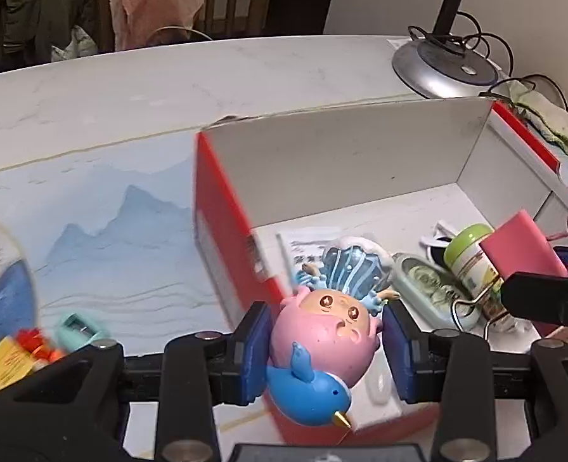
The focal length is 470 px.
[request] From where the camera sits, does pixel (386, 49) lie nearer than pixel (286, 339)? Answer in JSON.
[reply] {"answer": false}
[request] Tell me how far into the scene pixel (485, 400) sits, measured from the camera. Use centimeters. Answer in JSON.
[reply] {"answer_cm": 7.3}
[request] I'd like the distance from the camera to pixel (432, 54). Use centimeters. Answer in JSON.
[reply] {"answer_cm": 62.8}
[request] Going by depth from the camera, is pixel (420, 105) the nearer one relative to pixel (398, 28)? Answer in JSON.
[reply] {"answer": true}
[request] please estimate depth for pixel (72, 33)
Use centimeters. Answer in JSON.
[reply] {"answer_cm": 102.9}
[request] Estimate the true distance between pixel (386, 49) and pixel (485, 400). Use centimeters. Answer in JSON.
[reply] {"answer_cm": 69.8}
[request] distance from pixel (286, 339) to pixel (432, 54)? Use centimeters. Answer in JSON.
[reply] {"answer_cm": 60.4}
